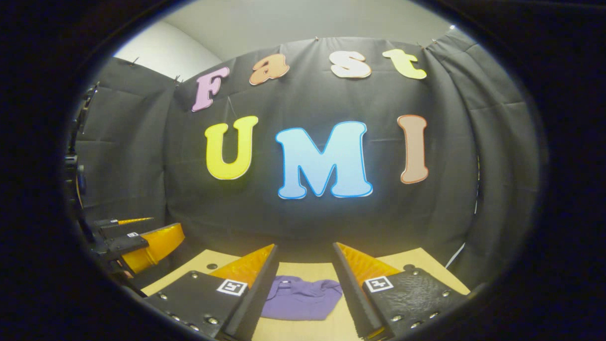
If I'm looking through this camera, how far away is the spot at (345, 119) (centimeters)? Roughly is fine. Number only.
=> 60
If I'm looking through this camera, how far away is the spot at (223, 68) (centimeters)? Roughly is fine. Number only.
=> 80
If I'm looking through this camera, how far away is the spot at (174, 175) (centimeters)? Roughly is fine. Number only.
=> 74
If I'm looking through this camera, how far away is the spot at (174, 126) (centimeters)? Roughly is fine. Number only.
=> 79
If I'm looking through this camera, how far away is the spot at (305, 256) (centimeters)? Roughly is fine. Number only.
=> 61
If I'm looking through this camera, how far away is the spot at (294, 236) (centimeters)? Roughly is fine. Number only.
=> 62
